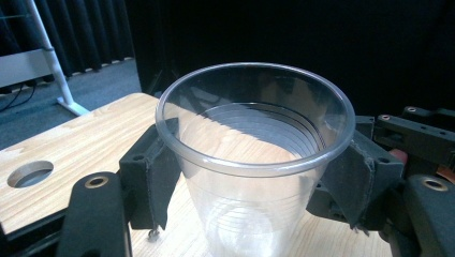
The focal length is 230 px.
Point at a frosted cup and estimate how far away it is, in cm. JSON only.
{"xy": [254, 119], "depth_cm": 12.5}
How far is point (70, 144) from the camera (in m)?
0.364
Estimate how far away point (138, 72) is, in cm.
138.1
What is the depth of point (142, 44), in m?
1.315
